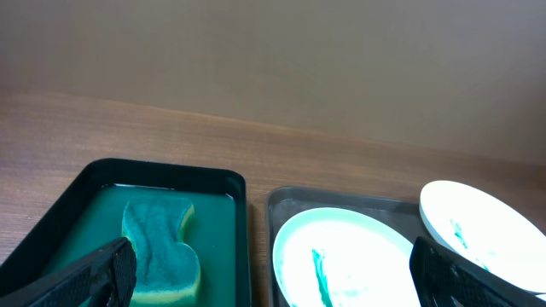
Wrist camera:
1. What lateral and vertical jog brings the TCP onto the line toward the bluish plate at pixel <346, 255>? (Unit: centimetres)
right: 9 centimetres, down: 18 centimetres
2. After a 20 centimetres push forward along its pointing axis, is the end effector still shy of the bluish plate at pixel <346, 255>?
no
